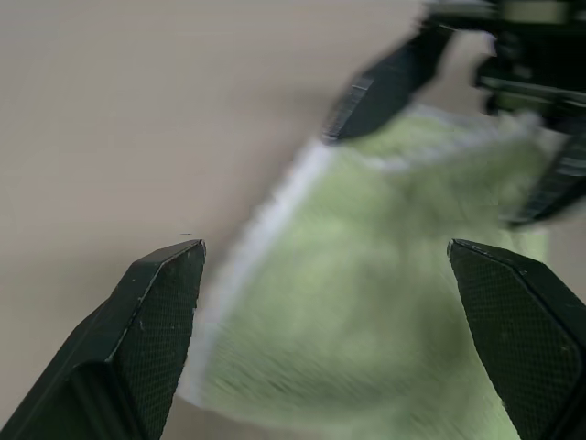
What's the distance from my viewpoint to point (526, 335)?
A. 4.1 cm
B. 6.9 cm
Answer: B
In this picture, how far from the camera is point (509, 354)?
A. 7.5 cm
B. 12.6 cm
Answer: A
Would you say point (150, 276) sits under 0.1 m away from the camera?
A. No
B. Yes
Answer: B
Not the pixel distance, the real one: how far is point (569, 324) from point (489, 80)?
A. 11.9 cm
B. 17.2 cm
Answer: A
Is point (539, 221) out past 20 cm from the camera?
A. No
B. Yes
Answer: A
